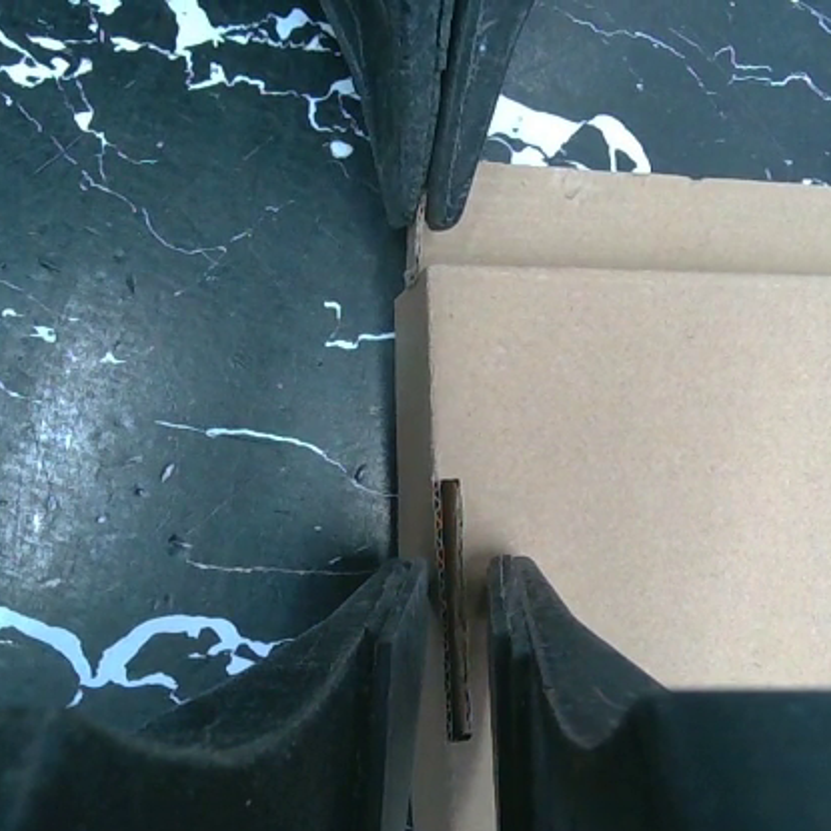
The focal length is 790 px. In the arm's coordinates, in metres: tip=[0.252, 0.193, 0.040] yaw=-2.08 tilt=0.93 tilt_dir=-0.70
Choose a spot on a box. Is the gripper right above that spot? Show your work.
Box: at (799, 435)
Where the gripper would land: (449, 576)
Error right in the picture: about 0.076 m
Error up in the picture: about 0.029 m
Picture right, in the arm's axes = (cos(yaw), sin(yaw)) = (cos(-2.08), sin(-2.08)) = (-0.487, -0.873)
Picture up, in the arm's axes = (-sin(yaw), cos(yaw)) = (0.873, -0.487)
Move = error right * picture right + error up * picture up = 0.076 * (-0.487, -0.873) + 0.029 * (0.873, -0.487) = (-0.012, -0.080) m
Goal = tip + move = (0.252, 0.193) + (-0.012, -0.080) = (0.240, 0.113) m
Length of the move = sqrt((-0.012)^2 + (-0.080)^2) = 0.081 m
Lined up (within 0.02 m)? 0.081 >= 0.02, so no
